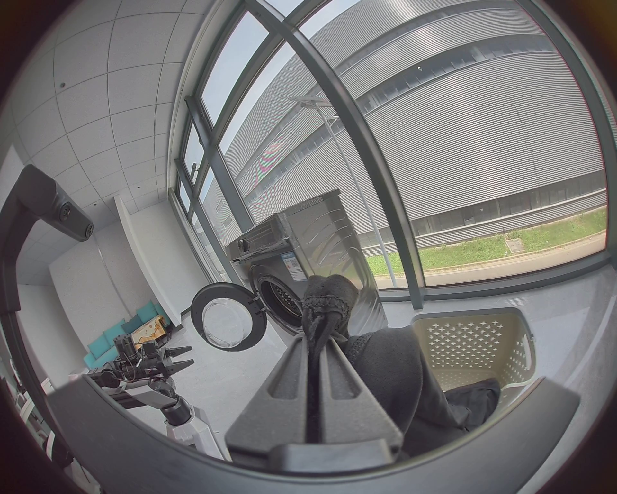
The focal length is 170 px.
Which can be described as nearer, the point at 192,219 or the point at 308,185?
the point at 308,185

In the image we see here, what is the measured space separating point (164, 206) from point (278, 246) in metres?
4.724

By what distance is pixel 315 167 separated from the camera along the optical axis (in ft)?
3.480

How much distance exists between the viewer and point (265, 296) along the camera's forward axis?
2.882 ft

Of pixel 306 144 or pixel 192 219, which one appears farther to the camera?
pixel 192 219

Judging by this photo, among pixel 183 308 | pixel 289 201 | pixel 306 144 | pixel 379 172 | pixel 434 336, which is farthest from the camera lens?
pixel 183 308

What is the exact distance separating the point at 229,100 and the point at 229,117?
0.177m

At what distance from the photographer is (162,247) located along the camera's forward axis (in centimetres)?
318.5

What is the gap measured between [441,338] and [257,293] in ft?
2.915

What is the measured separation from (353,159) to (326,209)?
17.57 inches

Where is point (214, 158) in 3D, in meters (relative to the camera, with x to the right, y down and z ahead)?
(-1.085, -1.016, 1.624)

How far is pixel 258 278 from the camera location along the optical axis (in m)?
0.789

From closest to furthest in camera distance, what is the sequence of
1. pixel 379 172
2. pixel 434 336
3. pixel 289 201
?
pixel 434 336
pixel 379 172
pixel 289 201

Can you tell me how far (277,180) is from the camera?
4.388 ft

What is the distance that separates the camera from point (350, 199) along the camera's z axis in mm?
1008

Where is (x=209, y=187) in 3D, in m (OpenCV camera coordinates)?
(-1.507, -0.890, 2.218)

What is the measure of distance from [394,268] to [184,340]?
2983 millimetres

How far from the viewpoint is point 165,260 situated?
3.175 meters

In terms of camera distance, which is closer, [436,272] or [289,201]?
[436,272]

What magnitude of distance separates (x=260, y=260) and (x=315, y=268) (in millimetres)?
248

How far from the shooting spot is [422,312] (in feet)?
2.762

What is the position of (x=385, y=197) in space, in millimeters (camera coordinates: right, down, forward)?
(369, -241, 751)

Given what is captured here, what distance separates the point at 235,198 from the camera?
174.6 centimetres
